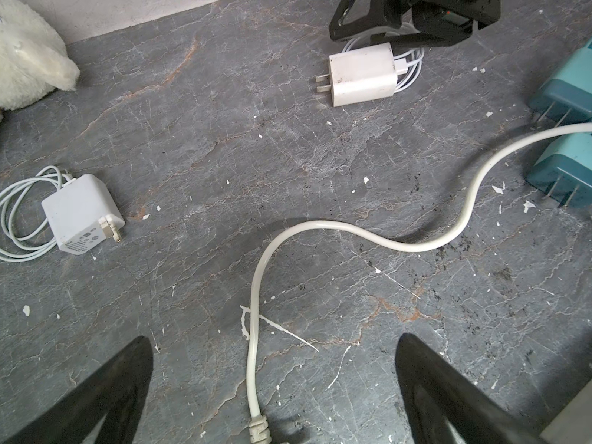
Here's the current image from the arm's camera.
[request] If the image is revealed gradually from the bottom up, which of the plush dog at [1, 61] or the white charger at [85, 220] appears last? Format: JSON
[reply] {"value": "the plush dog"}
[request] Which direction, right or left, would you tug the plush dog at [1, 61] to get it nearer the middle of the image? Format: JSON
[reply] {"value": "right"}
